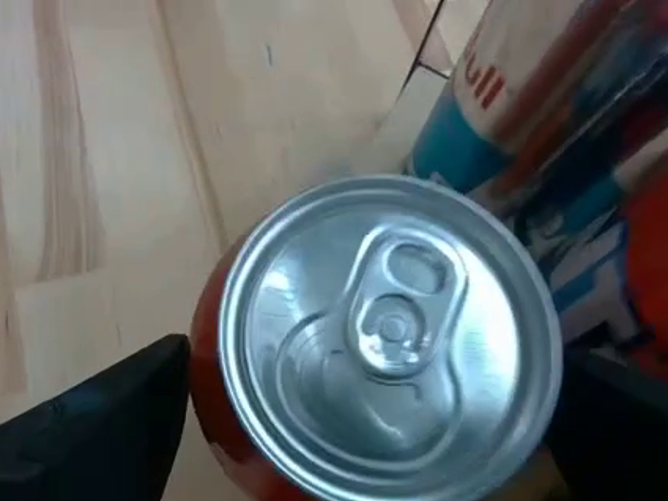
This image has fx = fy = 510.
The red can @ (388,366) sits 3.0 cm from the gripper's fingertips.
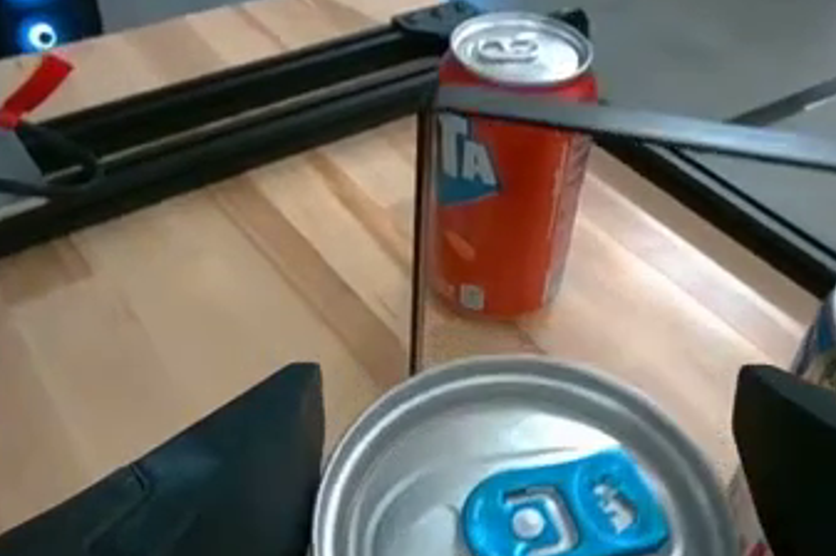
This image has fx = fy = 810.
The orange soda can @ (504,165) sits 20.5 cm from the gripper's fingertips.
